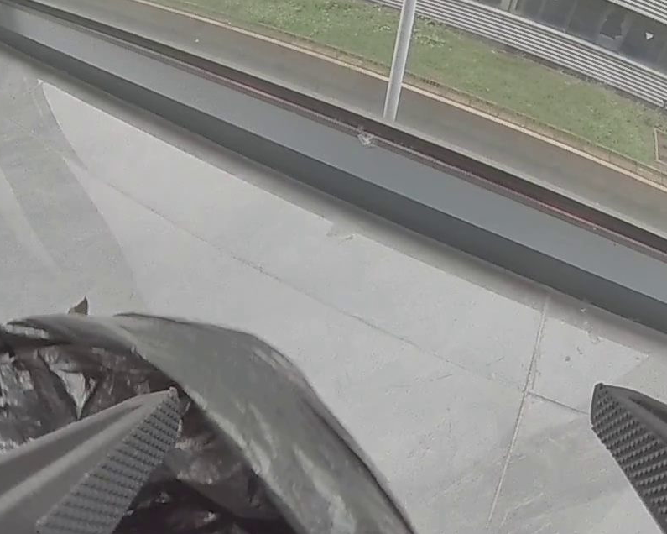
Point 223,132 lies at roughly 20.4 in from the camera.
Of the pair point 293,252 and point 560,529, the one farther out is point 293,252.
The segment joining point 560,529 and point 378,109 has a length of 18.1 in.
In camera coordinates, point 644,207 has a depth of 15.8 in.
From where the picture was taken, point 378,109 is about 18.9 in away.
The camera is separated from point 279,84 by 20.6 in.
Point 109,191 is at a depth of 19.0 in.
